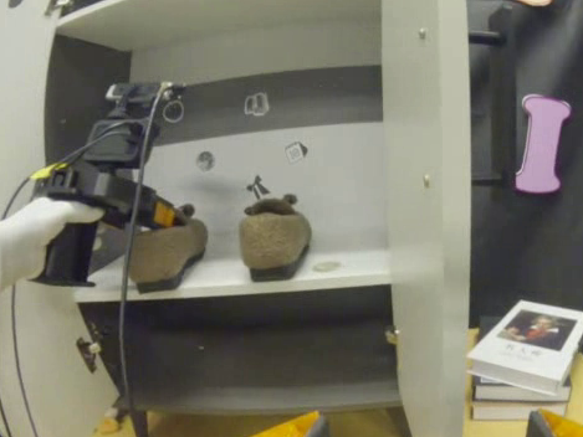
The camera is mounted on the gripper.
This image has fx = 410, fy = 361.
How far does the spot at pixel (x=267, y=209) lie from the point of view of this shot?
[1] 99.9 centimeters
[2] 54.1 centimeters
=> 2
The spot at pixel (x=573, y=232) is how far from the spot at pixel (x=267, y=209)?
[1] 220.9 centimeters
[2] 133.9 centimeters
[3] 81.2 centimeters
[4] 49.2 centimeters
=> 3
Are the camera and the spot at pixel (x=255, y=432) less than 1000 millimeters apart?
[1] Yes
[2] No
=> 1
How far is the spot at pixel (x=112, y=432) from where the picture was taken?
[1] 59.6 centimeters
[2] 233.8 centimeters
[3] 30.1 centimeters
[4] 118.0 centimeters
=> 1
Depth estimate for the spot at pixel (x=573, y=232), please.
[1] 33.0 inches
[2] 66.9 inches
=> 1
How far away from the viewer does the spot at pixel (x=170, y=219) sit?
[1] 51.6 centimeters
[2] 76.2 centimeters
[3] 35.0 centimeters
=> 1
